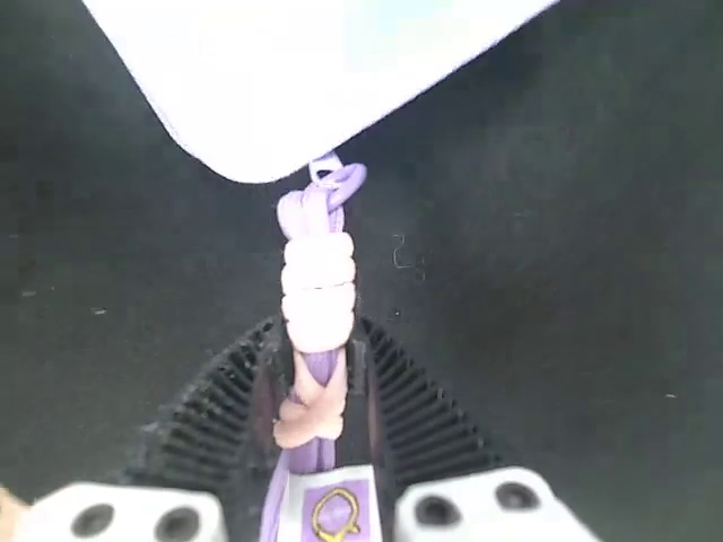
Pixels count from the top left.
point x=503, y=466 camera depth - 8.6 centimetres
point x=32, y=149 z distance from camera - 17.3 centimetres
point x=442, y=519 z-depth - 7.7 centimetres
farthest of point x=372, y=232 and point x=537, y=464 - point x=537, y=464
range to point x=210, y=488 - 8.2 centimetres
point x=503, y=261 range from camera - 20.5 centimetres
